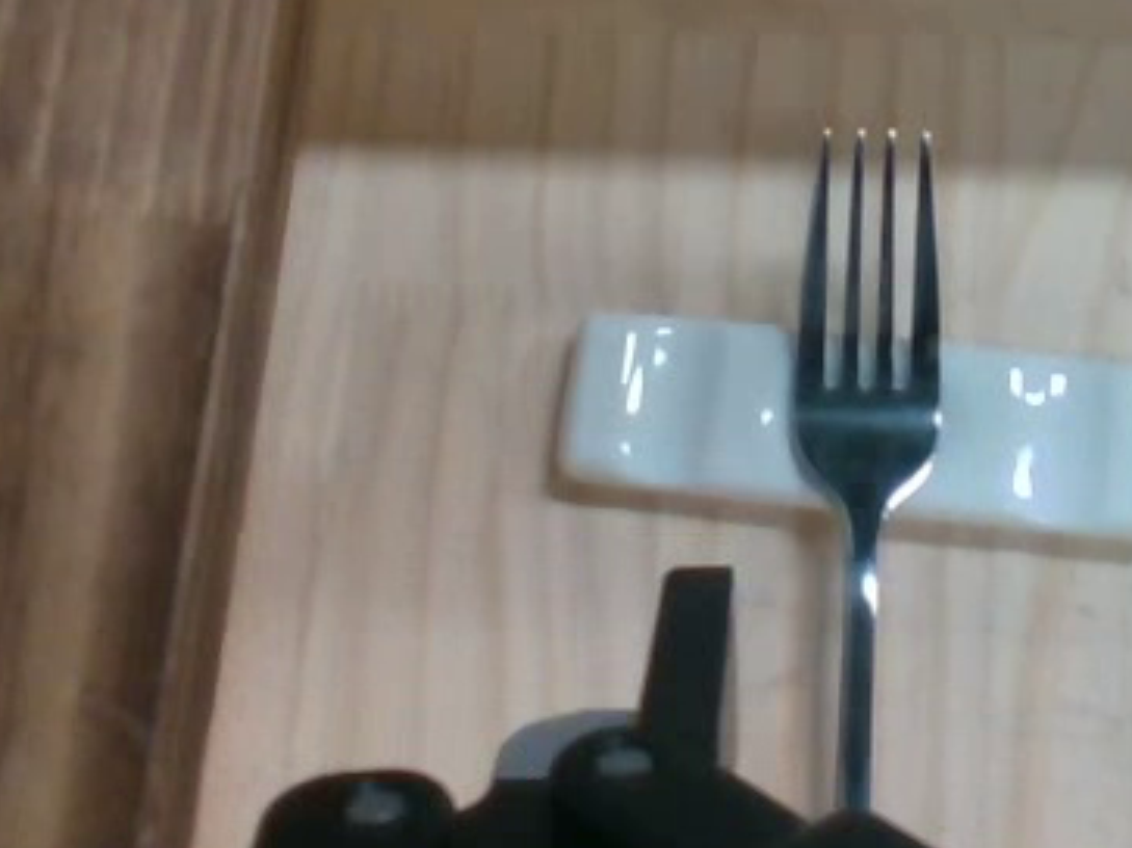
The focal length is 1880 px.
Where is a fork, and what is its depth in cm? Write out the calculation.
Pixel: (865, 406)
Endpoints: (809, 470), (927, 470)
Span in pixels = 927 - 809 = 118 px
Physical span: about 2.2 cm
Depth = focal length * physical span / span in pixels = 1880 * 2.2 / 118 = 35.1 cm
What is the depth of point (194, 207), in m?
0.26
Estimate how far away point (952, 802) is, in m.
0.34
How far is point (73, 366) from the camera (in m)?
0.26
